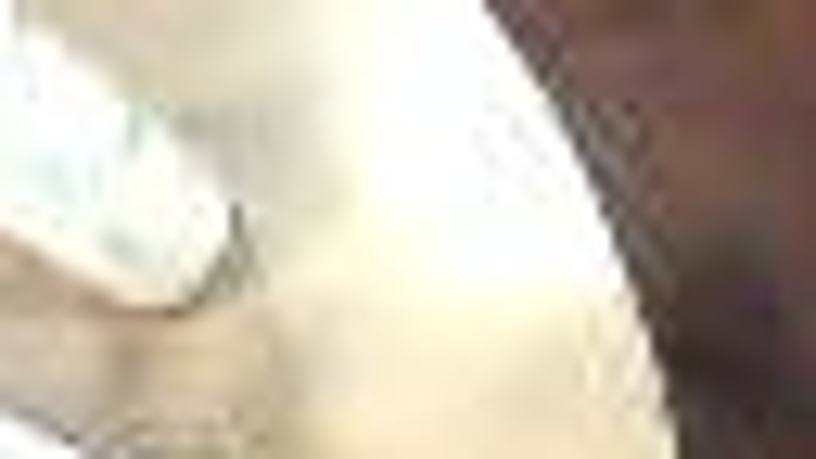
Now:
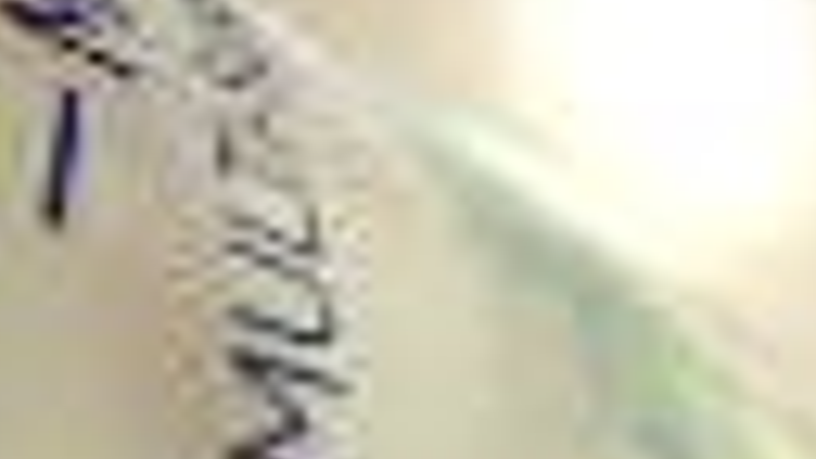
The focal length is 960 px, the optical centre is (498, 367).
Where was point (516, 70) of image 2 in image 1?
hidden
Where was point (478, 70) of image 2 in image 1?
out of view
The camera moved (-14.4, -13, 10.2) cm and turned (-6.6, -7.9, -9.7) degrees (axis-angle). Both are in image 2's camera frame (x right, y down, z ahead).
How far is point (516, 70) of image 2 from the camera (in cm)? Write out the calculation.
Same point in image 1: hidden, so can't triangulate
Estimated depth ≈ 30.0 cm
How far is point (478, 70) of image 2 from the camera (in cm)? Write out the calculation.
Same point in image 1: out of view, so can't triangulate
Estimated depth ≈ 30.7 cm
